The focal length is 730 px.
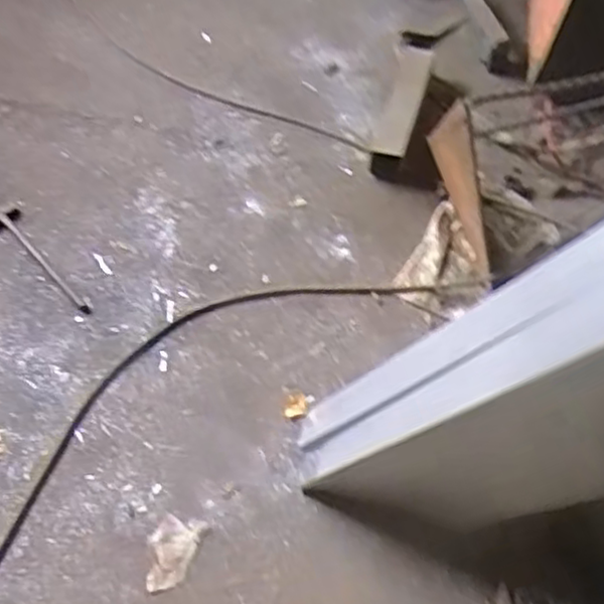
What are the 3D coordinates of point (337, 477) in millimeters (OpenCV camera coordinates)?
(68, 334, 1386)

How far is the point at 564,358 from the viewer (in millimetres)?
805

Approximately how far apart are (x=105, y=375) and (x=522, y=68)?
4.807 ft

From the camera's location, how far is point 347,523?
141.5 centimetres

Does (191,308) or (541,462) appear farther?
(191,308)

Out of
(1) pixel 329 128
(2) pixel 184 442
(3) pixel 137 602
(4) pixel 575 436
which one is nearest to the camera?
(4) pixel 575 436

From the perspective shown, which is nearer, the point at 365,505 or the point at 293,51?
the point at 365,505

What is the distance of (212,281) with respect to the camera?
1.749 m

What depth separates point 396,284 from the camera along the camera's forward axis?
66.66 inches

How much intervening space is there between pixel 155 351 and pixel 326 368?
383mm

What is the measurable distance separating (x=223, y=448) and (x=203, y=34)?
126.3 centimetres

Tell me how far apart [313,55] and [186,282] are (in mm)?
863

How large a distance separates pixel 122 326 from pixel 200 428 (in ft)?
1.073

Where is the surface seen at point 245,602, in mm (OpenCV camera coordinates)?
(-106, 562, 1359)

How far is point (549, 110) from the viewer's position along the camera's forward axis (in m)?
1.933

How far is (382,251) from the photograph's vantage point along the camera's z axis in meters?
1.880

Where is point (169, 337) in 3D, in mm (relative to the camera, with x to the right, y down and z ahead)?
(-301, 81, 1670)

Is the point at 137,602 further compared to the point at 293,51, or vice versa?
the point at 293,51

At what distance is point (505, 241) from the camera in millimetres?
1760

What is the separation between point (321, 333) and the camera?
1.657 m

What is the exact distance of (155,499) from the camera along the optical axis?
4.877 feet

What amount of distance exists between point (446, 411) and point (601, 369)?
0.254m

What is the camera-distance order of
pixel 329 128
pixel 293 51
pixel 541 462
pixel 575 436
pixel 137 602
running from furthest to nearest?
pixel 293 51 > pixel 329 128 > pixel 137 602 > pixel 541 462 > pixel 575 436
